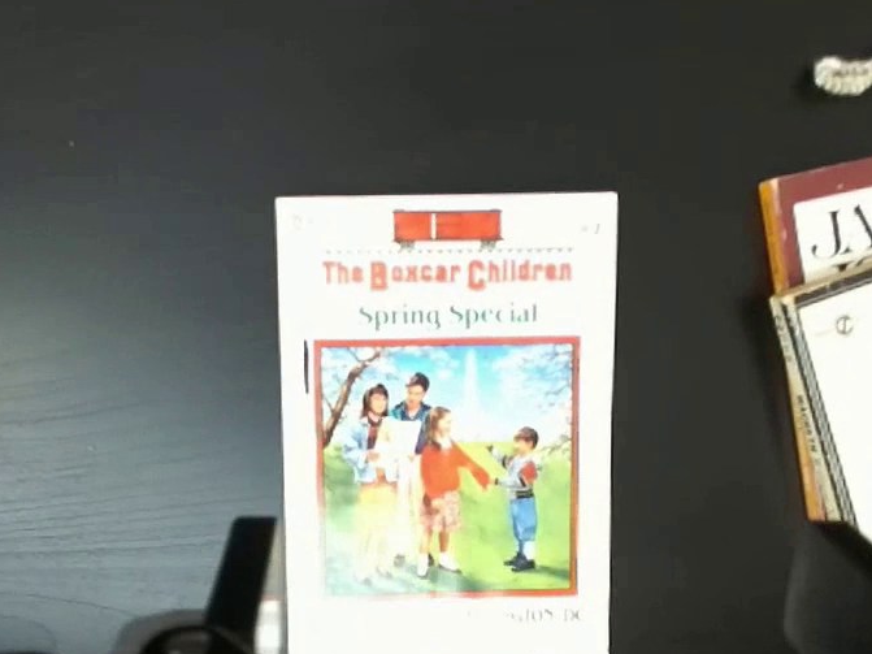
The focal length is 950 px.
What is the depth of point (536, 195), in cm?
38.7
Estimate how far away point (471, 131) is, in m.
0.387
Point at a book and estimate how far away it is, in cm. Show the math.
Location: (447, 291)
Opposite edges: (284, 435), (611, 429)
Span in the image = sqrt((611 - 284)^2 + (435 - 429)^2) = 327 px
Physical span ≈ 13.7 cm
Depth = focal length * physical span / span in the image = 950 * 13.7 / 327 = 39.8 cm
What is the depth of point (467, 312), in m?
0.391
